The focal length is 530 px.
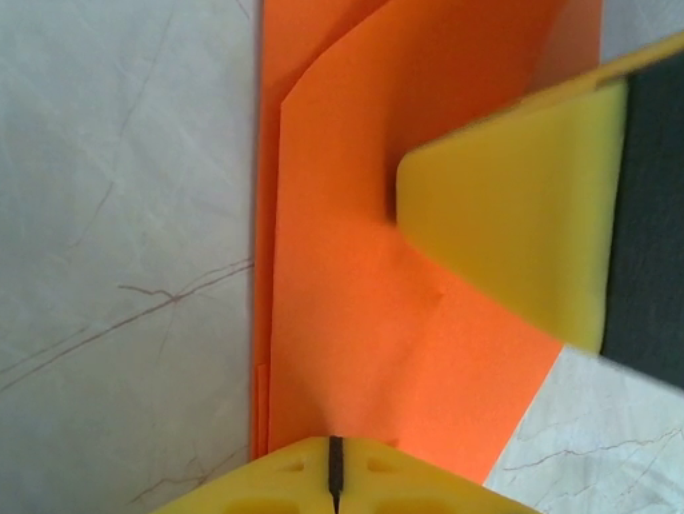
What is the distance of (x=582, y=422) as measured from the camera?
14.8 centimetres

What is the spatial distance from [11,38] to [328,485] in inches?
2.69

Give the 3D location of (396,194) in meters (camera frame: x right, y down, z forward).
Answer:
(0.010, -0.011, 0.094)

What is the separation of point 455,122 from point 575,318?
1.91 inches

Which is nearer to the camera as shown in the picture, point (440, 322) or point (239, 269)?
point (239, 269)

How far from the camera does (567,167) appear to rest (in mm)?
65

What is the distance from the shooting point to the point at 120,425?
0.07 meters

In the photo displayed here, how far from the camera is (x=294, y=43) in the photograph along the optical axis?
0.08m

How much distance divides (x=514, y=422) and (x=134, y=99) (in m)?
0.11

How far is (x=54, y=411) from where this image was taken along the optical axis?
0.07m

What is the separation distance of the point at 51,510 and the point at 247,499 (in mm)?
26

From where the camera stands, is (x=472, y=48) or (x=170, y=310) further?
(x=472, y=48)

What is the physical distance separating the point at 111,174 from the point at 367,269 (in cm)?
4.5

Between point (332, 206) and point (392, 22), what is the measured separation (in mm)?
33

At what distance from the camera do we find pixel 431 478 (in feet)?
0.24

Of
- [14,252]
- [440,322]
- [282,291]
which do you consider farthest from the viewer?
[440,322]

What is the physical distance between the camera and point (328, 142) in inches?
3.35

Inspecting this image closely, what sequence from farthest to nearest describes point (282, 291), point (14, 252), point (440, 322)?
point (440, 322), point (282, 291), point (14, 252)

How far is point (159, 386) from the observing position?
0.245 ft

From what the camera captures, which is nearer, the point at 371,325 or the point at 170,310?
the point at 170,310

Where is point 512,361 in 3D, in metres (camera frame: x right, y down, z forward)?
(0.040, 0.025, 0.123)

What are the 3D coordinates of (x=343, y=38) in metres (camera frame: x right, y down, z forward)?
(0.000, -0.035, 0.085)

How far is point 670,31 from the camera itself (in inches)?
5.94
